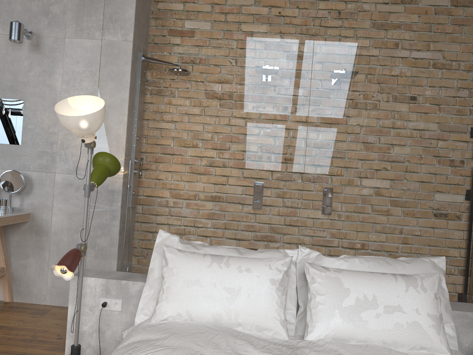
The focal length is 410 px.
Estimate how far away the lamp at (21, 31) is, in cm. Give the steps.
Edges: (9, 34), (33, 34)
Actual size ≈ 19.5 cm
Apparent size = 33 − 9 = 24 px
Distance = focal length × actual size / apparent size = 410 × 19.5 / 24 = 333.1 cm
